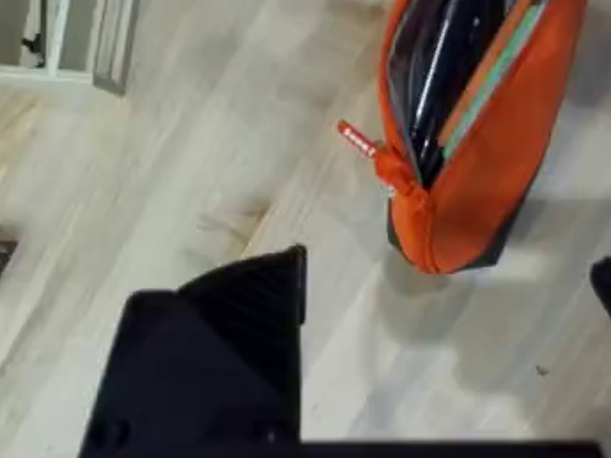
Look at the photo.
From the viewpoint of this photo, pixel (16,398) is 54.8 centimeters away.
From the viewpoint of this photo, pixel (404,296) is 45.6 centimeters away.
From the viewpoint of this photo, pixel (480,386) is 43.7 centimeters away.
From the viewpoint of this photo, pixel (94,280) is 53.2 centimeters away.
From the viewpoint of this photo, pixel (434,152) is 39.5 centimeters away.
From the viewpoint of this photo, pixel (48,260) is 54.7 centimeters away.
